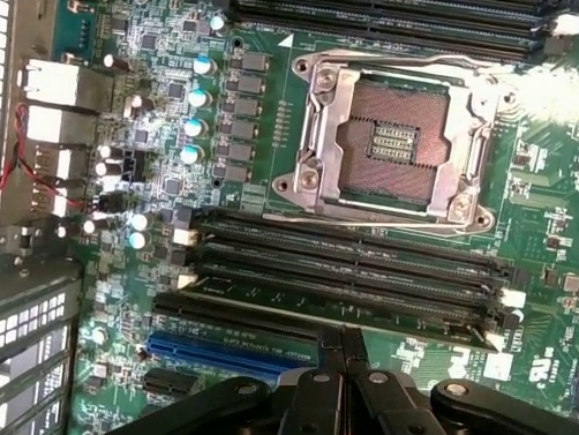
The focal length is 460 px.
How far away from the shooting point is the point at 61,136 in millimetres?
202

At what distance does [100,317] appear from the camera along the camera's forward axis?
0.239m

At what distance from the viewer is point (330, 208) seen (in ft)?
0.691

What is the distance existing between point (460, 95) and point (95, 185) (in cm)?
18.0

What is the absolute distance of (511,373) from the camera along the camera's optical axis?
0.687ft

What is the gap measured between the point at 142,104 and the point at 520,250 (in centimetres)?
18.6

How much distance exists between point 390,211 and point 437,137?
0.129 feet

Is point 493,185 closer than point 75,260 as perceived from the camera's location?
Yes

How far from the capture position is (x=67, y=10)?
0.699 ft

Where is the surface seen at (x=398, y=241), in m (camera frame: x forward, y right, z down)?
(0.208, 0.050, 0.011)

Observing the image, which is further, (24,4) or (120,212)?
(120,212)

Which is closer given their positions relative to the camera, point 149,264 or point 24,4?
point 24,4

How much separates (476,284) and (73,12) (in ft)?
0.744

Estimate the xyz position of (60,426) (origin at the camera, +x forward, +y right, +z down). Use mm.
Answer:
(244, -121, 110)

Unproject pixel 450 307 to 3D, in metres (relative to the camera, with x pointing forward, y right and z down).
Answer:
(0.206, 0.074, 0.041)

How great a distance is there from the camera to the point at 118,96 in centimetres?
22.3

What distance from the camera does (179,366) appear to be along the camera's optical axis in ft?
0.772

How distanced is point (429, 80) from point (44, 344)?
215mm

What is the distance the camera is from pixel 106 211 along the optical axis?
8.50 inches

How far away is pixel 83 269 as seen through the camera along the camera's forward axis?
236 mm

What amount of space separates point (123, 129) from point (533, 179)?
194mm
